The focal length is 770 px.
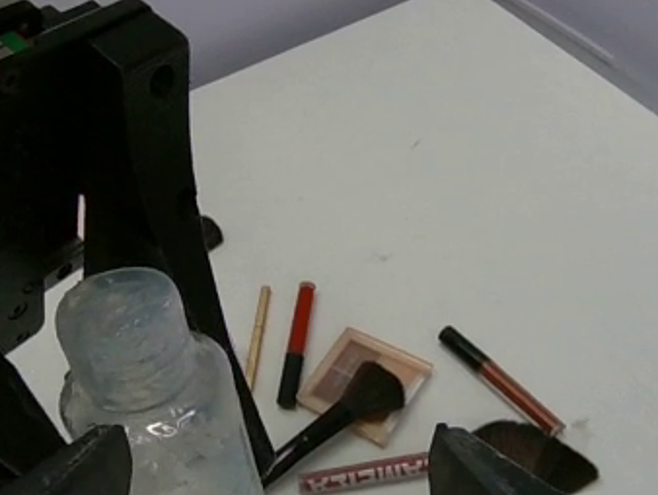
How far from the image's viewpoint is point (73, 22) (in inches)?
6.54

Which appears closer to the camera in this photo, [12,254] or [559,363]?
[12,254]

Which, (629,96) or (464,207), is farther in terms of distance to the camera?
(629,96)

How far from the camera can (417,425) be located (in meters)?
0.492

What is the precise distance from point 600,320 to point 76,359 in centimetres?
45.6

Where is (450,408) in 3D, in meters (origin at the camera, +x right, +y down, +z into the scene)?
(0.079, 0.105, 0.500)

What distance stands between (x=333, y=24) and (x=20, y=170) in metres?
0.715

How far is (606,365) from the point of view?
518 mm

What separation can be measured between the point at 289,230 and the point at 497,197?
0.553 feet

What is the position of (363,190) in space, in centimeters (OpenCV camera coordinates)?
(2.7, -4.6, 64.5)

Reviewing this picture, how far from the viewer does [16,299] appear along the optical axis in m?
0.196

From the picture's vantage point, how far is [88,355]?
0.155 meters

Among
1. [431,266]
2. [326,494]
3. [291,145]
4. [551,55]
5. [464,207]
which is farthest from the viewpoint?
[551,55]

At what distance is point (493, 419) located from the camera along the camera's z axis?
19.40 inches

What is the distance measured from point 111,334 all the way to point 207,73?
67.5 centimetres

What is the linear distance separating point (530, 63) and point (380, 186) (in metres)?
0.213

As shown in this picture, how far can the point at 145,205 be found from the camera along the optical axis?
17.8cm

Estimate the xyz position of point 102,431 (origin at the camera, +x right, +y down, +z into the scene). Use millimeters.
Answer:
(-40, 33, 132)

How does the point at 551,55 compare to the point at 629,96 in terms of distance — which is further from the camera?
the point at 551,55

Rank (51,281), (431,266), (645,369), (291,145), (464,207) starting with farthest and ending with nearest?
(291,145), (464,207), (431,266), (645,369), (51,281)

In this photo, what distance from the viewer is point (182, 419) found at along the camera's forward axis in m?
0.163

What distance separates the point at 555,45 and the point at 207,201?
1.210ft

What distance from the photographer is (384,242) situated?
1.982 feet
